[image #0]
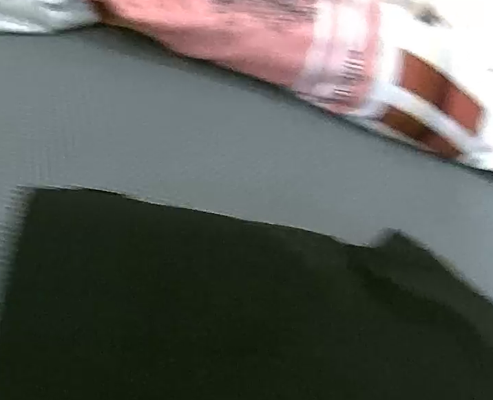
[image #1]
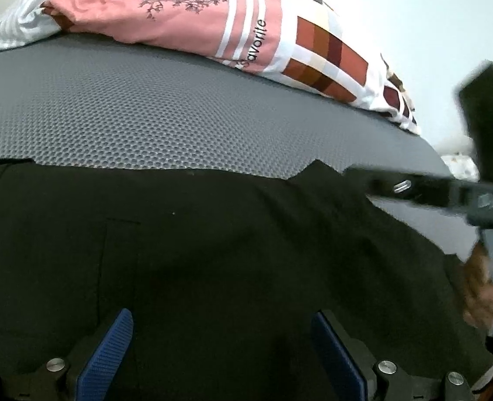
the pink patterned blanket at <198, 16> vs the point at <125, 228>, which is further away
the pink patterned blanket at <198, 16>
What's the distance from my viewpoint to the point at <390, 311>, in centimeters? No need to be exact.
15 centimetres
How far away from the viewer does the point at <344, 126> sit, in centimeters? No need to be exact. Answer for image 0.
50 centimetres
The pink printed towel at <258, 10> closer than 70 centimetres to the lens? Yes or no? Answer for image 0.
yes
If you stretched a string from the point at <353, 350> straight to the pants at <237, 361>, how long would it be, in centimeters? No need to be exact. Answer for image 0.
8 centimetres
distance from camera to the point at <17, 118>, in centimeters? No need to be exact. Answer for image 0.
32 centimetres
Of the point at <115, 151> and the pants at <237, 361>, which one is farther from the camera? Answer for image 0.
the point at <115, 151>
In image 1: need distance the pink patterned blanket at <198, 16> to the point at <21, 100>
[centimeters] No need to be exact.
24 centimetres
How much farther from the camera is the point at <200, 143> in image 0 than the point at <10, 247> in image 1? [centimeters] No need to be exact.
28 centimetres
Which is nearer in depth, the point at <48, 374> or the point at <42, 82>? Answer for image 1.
the point at <48, 374>
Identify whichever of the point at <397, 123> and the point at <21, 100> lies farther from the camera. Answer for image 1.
the point at <397, 123>
